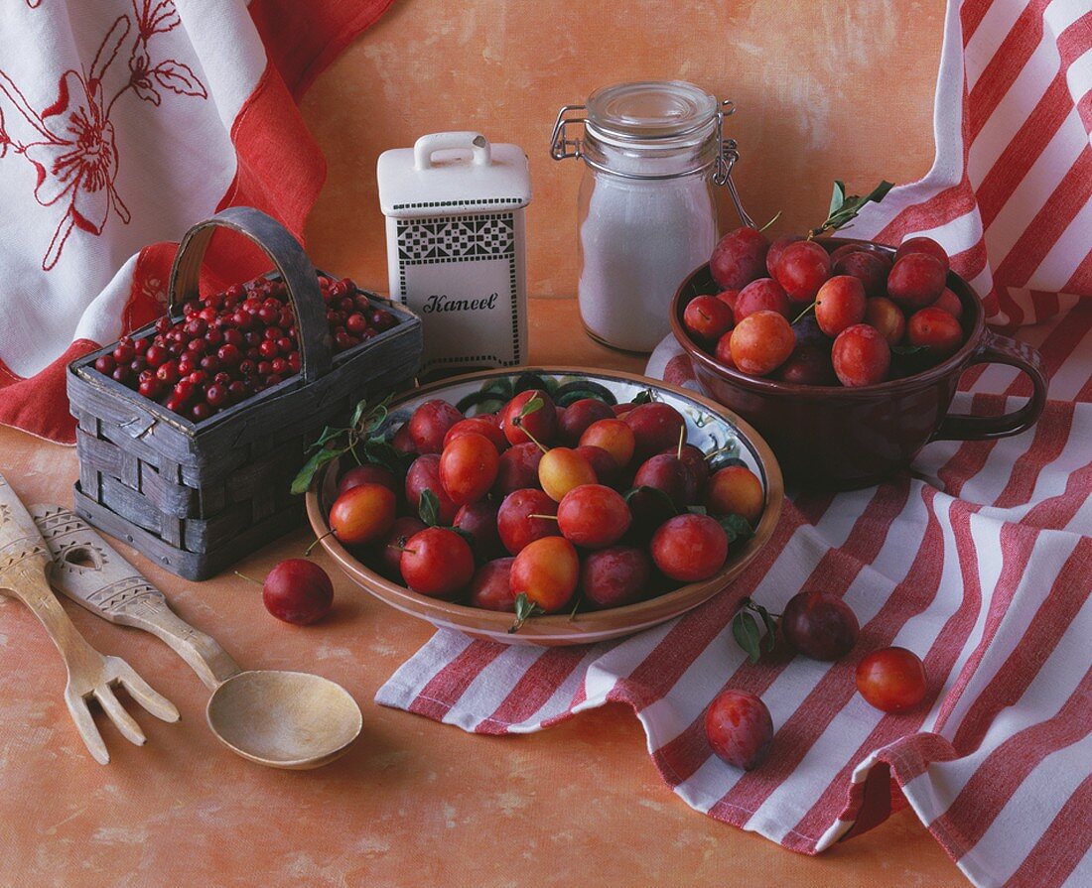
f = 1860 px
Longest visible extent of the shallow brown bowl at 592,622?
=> About 24.1 centimetres
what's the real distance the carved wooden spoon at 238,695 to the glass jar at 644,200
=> About 45.9 centimetres
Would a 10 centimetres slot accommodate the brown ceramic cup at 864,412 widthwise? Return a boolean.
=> False
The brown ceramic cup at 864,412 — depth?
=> About 109.1 centimetres
